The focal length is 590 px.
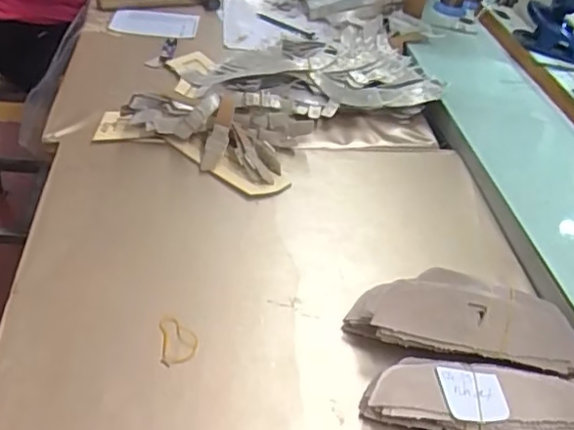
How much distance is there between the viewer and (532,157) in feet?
3.433

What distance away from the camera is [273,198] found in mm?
692

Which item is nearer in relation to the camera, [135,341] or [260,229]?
[135,341]

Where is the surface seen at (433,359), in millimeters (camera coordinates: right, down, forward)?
(130, 128, 519)

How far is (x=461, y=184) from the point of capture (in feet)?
2.424

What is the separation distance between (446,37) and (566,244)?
0.456 meters

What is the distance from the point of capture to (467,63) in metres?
1.064

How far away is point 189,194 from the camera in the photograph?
69.1 cm

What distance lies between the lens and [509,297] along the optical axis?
0.530 metres

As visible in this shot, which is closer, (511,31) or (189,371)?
(189,371)

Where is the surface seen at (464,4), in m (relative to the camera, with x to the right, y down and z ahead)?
(0.367, -0.434, 1.221)

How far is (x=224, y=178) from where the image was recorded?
71.1cm

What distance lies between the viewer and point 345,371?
521 mm

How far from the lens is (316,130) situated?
2.614 ft

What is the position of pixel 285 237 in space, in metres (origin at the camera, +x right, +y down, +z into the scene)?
(-0.002, 0.025, 0.639)

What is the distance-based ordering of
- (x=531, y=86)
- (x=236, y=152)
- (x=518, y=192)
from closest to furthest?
(x=236, y=152), (x=531, y=86), (x=518, y=192)

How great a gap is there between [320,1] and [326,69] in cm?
40.3

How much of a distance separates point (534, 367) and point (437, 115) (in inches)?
17.22

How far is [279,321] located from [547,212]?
74.6 centimetres

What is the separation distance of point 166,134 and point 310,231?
231 millimetres

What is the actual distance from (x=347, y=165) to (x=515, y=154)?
44.5 centimetres

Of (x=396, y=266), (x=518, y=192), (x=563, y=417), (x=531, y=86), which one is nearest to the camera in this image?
(x=563, y=417)
